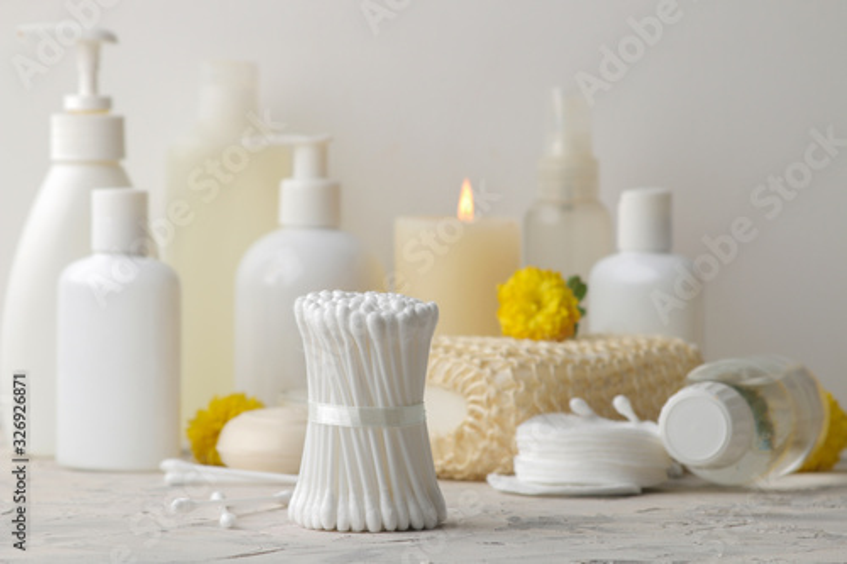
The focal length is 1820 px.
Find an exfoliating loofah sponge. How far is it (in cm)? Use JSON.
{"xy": [539, 390], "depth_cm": 70.2}
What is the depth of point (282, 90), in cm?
85.5
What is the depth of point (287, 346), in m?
0.778
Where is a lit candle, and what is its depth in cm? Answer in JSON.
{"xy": [458, 265], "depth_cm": 77.7}
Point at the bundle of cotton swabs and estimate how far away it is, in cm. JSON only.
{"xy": [366, 414], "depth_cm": 61.0}
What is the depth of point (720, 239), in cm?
83.7
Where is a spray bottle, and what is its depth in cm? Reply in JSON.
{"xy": [568, 197], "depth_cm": 81.1}
